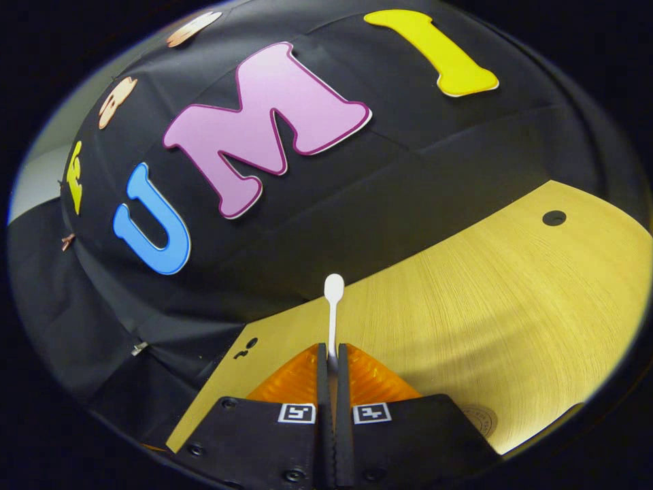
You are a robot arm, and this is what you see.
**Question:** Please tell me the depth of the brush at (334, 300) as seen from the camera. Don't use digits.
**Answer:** Fifteen centimetres.

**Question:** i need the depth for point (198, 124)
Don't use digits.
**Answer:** Thirty-three centimetres.

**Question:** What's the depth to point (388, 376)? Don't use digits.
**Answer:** Nine centimetres.

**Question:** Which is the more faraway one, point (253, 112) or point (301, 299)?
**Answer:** Point (301, 299).

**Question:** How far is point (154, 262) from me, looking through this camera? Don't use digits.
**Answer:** Fifty-two centimetres.

